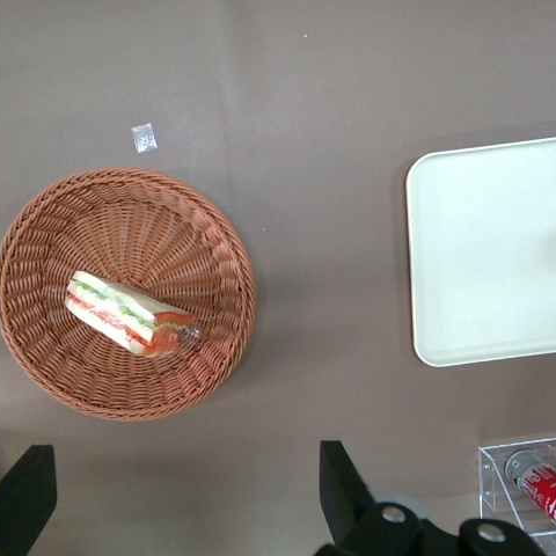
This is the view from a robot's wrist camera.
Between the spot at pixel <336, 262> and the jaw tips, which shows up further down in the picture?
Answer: The jaw tips
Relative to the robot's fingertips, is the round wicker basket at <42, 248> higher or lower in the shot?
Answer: Higher
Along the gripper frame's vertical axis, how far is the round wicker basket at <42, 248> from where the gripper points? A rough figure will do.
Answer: Up 33 millimeters
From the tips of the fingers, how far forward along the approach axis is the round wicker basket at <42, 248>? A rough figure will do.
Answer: Roughly 378 millimeters
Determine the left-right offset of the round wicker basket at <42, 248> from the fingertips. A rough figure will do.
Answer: Left 193 millimeters
